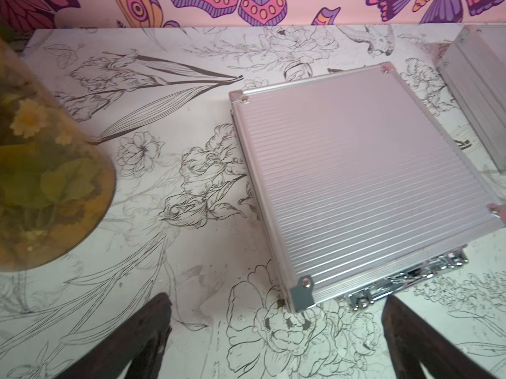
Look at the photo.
the case seen at (376, 200) or the rounded amber translucent pot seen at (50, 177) nearest fingertips	case
